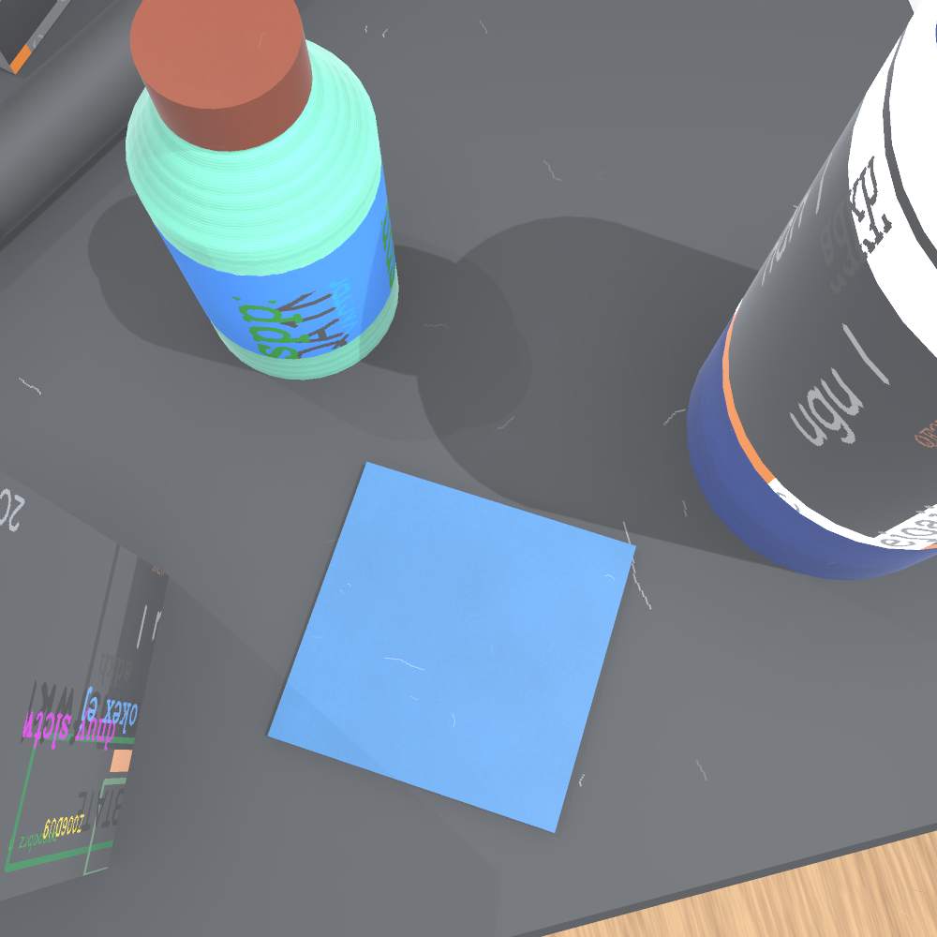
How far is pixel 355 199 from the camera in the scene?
21.0cm

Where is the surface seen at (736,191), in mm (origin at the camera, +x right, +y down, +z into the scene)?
(74, -77, 291)

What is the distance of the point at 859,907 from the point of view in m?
0.941

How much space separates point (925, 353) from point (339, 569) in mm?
151

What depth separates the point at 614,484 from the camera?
0.881ft

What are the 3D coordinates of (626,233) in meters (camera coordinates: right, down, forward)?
(0.043, -0.064, 0.288)

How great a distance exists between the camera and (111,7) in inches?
10.96

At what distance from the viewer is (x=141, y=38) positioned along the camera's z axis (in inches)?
7.19

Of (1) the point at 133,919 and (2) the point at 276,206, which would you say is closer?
(2) the point at 276,206

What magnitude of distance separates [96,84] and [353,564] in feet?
0.466

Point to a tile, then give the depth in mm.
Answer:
[455,646], 254 mm

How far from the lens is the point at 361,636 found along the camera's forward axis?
10.01 inches

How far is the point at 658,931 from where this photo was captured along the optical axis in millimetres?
935

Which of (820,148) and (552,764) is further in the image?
(820,148)

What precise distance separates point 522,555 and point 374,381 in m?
0.061

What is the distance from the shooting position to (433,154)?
294 mm

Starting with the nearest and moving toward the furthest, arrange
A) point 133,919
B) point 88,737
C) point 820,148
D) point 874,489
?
point 874,489 < point 88,737 < point 133,919 < point 820,148

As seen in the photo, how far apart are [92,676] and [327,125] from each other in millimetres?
121
